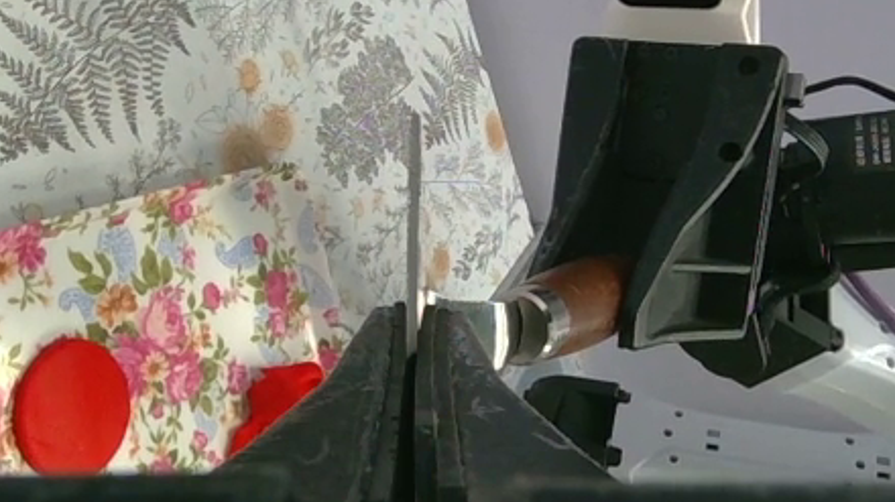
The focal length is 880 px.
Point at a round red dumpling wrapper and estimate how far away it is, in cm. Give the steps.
Position in the image: (68, 395)
Opposite edges: (13, 406), (131, 406)
Apparent span = 131 - 13 = 118 px
True span ≈ 5.7 cm
Distance from the camera = focal length · true span / apparent span = 880 · 5.7 / 118 = 42.5 cm
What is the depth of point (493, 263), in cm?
82.5
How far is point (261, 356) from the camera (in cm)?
52.5
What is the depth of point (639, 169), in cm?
30.2
